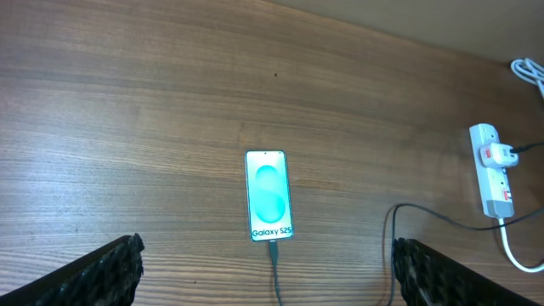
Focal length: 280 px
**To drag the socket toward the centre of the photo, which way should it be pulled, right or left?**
left

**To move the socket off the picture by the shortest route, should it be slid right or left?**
right

